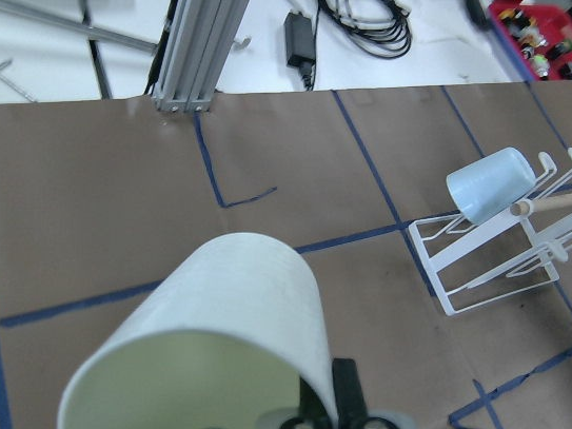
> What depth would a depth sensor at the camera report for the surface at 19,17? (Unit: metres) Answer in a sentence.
The surface at 19,17 is at a depth of 0.678 m.
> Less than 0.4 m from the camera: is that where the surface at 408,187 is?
no
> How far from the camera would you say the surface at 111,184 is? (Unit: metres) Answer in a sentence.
From the lens, the surface at 111,184 is about 0.539 m away.
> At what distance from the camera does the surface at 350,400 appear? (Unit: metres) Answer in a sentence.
The depth of the surface at 350,400 is 0.130 m.
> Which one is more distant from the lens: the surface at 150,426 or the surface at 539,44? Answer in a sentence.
Of the two, the surface at 150,426 and the surface at 539,44, the farther is the surface at 539,44.
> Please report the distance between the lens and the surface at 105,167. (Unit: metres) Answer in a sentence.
The distance between the camera and the surface at 105,167 comes out to 0.546 m.
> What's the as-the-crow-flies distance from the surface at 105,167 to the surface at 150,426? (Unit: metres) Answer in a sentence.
distance from the surface at 105,167 to the surface at 150,426 is roughly 0.445 m
